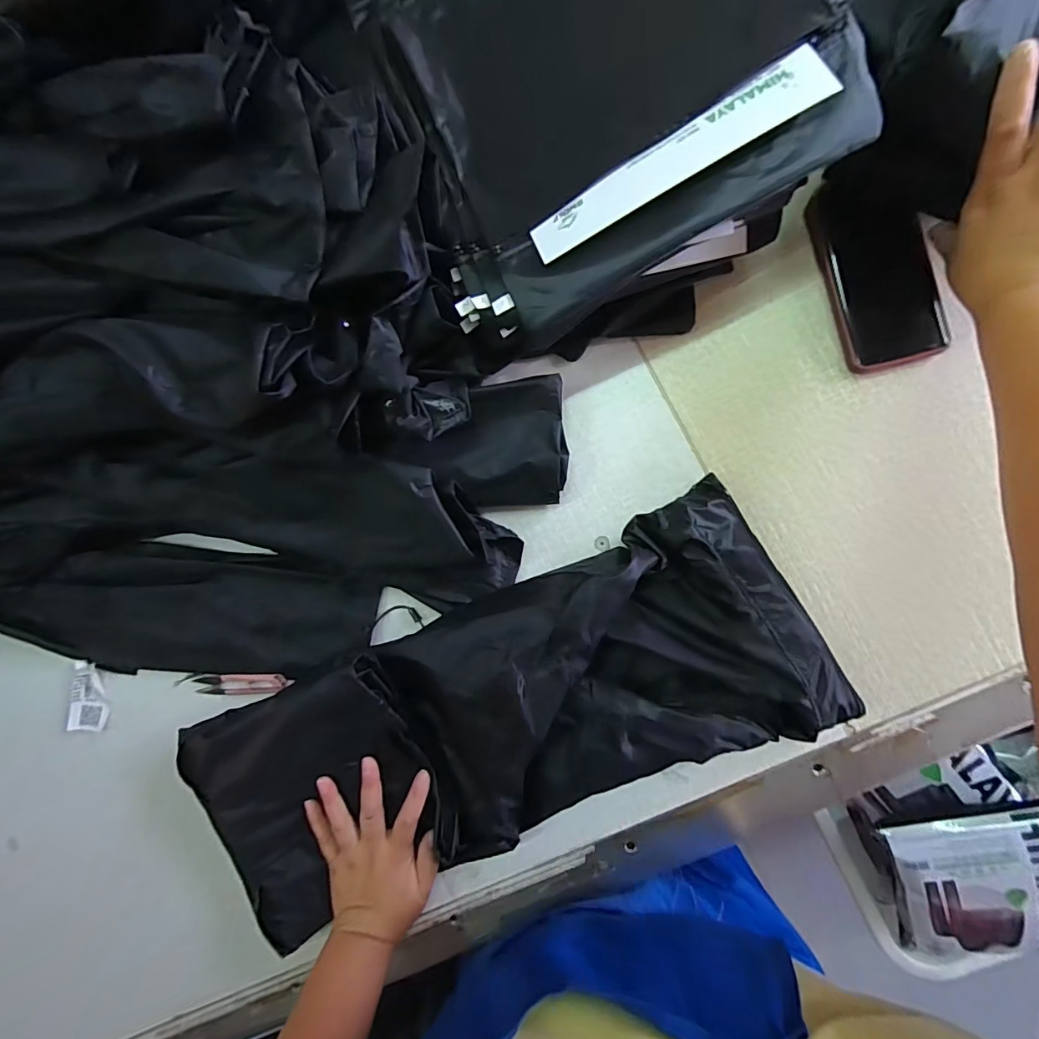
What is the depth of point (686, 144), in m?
0.33
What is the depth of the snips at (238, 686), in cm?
48.9
